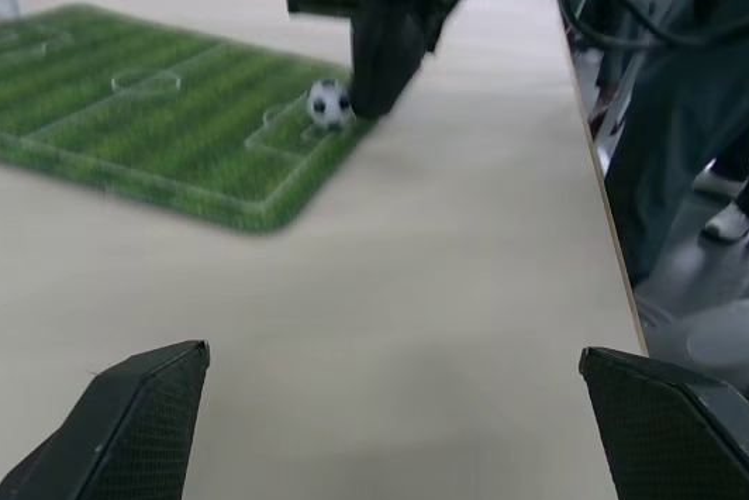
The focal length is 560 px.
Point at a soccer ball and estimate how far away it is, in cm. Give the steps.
Position in the image: (330, 111)
Edge pixels: (328, 80), (328, 128)
Span in the image = 128 − 80 = 48 px
Physical span ≈ 2.1 cm
Depth = focal length × physical span / span in the image = 560 × 2.1 / 48 = 24.5 cm
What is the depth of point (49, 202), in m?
0.196
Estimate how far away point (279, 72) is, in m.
0.323
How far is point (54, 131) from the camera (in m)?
0.233
